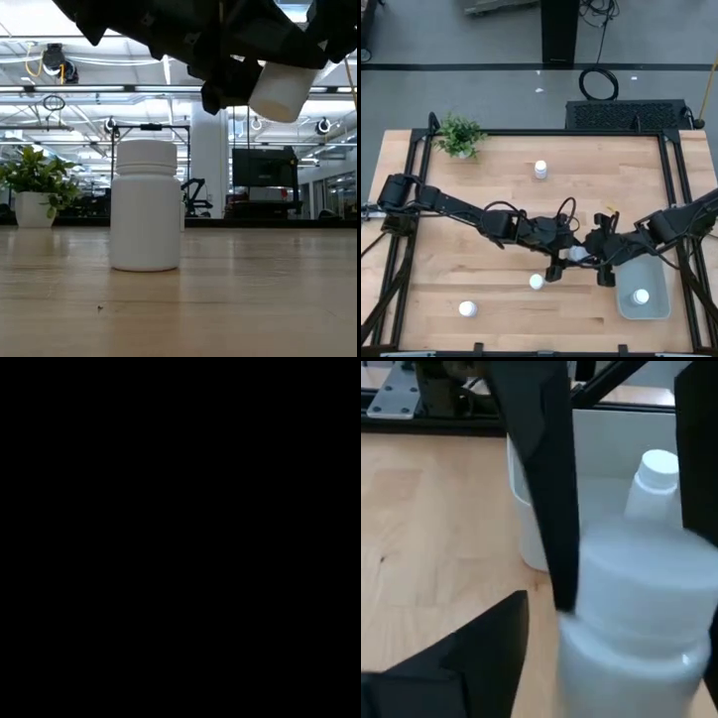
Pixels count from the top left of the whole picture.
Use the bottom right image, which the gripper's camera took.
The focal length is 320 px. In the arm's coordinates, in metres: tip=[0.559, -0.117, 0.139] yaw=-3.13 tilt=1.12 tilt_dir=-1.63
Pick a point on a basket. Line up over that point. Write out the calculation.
Basket: pixel (600, 471)
Where the gripper would land: (560, 717)
Gap right in the image ≈ 0.035 m
Gap up in the image ≈ 0.240 m
Image right, in the arm's axes = (cos(yaw), sin(yaw)) = (cos(-3.13), sin(-3.13)) = (-1.000, -0.012)
Image up, in the arm's axes = (-sin(yaw), cos(yaw)) = (0.012, -1.000)
Move = gap right × image right + gap up × image up = 0.035 × (-1.000, -0.012) + 0.240 × (0.012, -1.000) = (-0.032, -0.240) m
Target = tip + move = (0.559, -0.117) + (-0.032, -0.240) = (0.527, -0.357) m
Length of the move = √((-0.032)² + (-0.240)²) = 0.242 m
Lined up already (within 0.02 m)? 0.242 ≥ 0.02, so no
